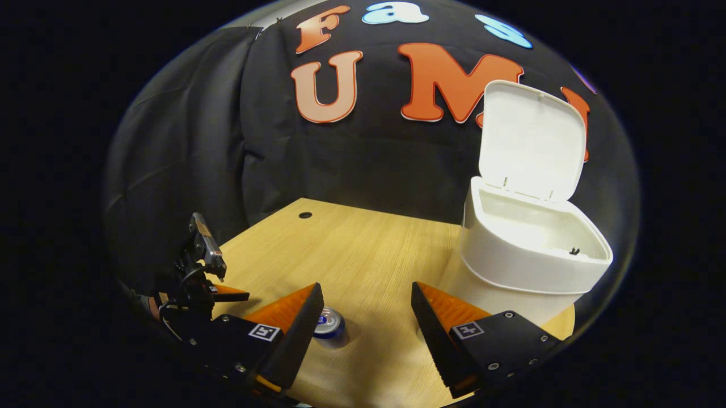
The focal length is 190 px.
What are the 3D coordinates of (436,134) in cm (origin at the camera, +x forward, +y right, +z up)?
(43.3, 20.0, 23.9)

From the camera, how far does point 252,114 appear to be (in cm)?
52.2

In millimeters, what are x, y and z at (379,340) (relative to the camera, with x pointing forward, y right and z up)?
(251, 28, -274)

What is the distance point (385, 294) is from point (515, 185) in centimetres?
35.5

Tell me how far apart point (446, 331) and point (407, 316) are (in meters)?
0.290

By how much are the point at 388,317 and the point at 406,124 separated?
546 mm

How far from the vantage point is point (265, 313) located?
8.6 cm

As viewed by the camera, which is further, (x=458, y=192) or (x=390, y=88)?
(x=458, y=192)

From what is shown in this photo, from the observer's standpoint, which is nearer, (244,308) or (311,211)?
(244,308)

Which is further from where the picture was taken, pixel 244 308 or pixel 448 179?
pixel 448 179

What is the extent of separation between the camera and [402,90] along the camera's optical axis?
38.7cm

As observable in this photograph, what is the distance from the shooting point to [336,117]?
1.715 feet

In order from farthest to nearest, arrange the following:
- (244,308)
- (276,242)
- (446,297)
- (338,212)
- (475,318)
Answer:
(338,212), (276,242), (244,308), (446,297), (475,318)

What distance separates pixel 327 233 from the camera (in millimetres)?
585

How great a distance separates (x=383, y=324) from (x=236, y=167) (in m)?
0.782

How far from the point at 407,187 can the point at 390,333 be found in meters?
0.486

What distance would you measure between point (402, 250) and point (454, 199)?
0.251 m

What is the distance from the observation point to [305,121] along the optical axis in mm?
580

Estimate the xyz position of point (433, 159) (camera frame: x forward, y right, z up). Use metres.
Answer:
(0.487, 0.202, 0.168)

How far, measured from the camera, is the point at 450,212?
0.575 meters

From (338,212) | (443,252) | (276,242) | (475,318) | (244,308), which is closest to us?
(475,318)

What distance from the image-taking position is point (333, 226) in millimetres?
621

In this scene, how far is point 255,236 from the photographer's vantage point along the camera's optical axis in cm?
54.8
